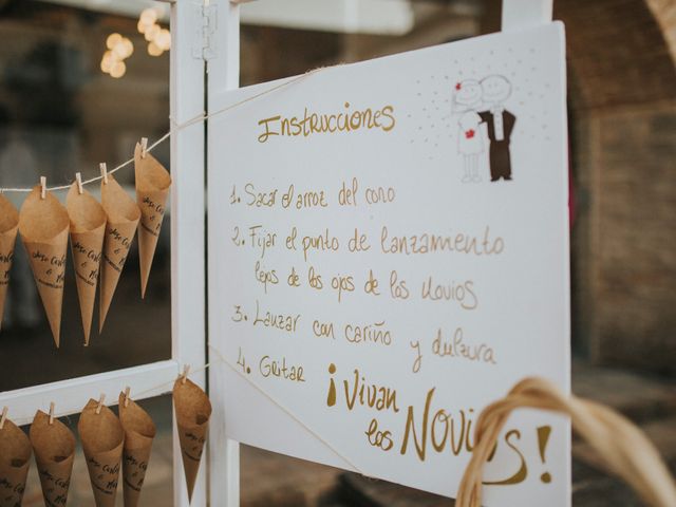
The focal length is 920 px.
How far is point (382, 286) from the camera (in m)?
1.07
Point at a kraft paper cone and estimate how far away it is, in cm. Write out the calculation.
Location: (87, 248)
Edges: (74, 183), (87, 343)
Size in pixels = √((87 - 74)² + (343 - 183)²) = 161 px
Actual size ≈ 19.0 cm
Depth = focal length · actual size / size in pixels = 920 · 19.0 / 161 = 108.6 cm
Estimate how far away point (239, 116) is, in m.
1.20
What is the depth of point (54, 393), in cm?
110.7
